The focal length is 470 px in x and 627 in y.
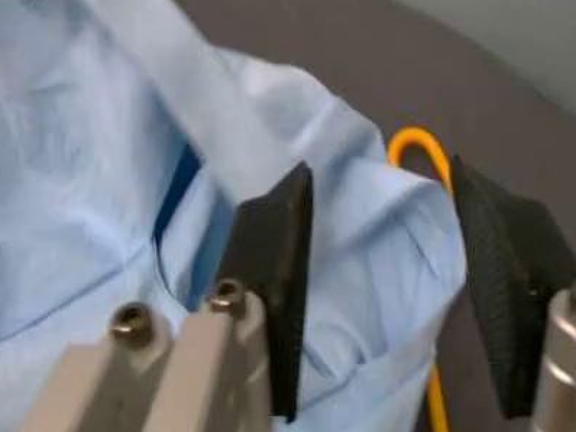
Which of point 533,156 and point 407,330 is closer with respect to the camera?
point 407,330

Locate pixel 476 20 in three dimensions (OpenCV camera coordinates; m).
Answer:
(0.203, -0.157, 0.484)

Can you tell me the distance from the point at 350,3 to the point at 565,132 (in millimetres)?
249

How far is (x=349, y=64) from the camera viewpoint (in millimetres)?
469

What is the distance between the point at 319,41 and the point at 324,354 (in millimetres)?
277

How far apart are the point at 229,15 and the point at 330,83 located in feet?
0.39

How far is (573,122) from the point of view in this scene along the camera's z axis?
46.3 centimetres

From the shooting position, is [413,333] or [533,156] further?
[533,156]

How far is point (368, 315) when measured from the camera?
29.7cm

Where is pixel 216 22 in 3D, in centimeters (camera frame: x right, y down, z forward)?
(-7.0, -14.6, 48.3)

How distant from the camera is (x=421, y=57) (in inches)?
19.08

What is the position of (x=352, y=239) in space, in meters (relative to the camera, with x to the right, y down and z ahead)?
(0.042, 0.011, 0.301)

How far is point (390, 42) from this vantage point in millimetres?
489

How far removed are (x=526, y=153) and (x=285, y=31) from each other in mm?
257

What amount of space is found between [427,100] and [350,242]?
20.8cm

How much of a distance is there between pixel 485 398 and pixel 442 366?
3.8 centimetres

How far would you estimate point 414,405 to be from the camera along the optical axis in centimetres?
28.7

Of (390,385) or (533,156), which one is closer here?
(390,385)

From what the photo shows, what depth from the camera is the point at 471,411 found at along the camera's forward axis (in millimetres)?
348

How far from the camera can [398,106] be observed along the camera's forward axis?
45.0 cm

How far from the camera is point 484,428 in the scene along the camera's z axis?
344mm
